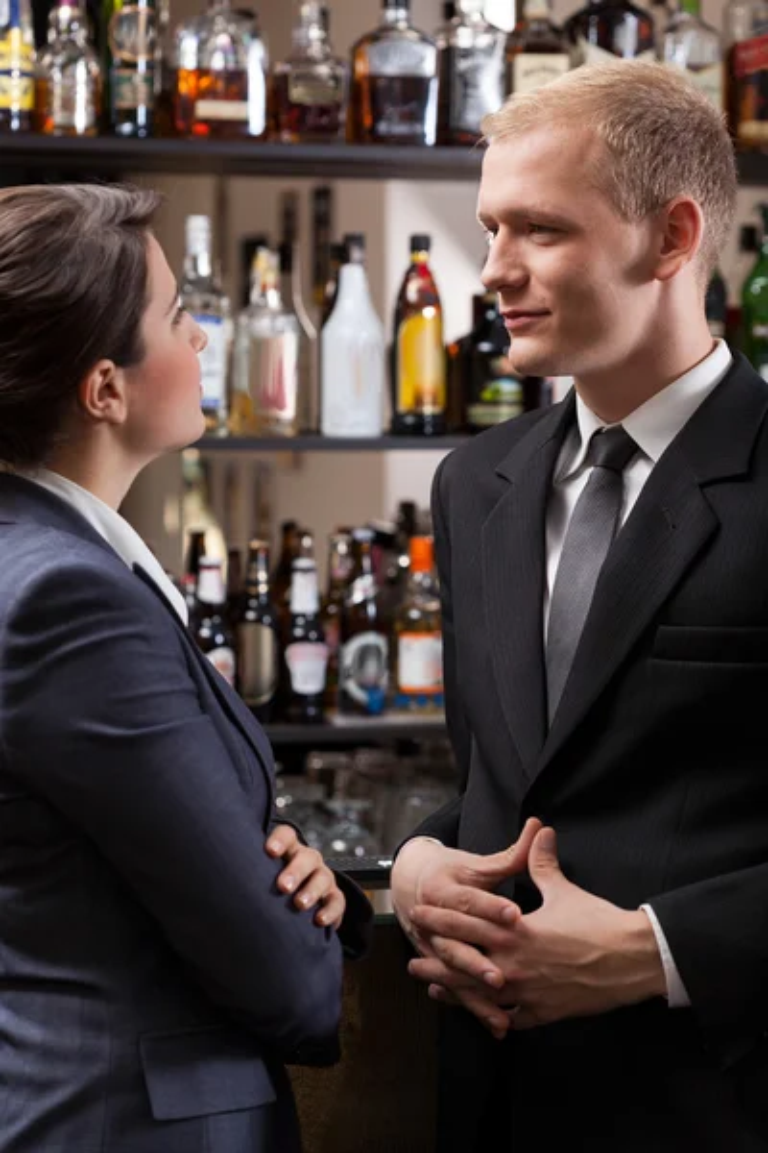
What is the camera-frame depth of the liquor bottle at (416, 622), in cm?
317.6
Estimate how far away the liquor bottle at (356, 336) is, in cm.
315.4
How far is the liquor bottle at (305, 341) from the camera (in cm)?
332.6
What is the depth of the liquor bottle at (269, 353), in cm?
313.9
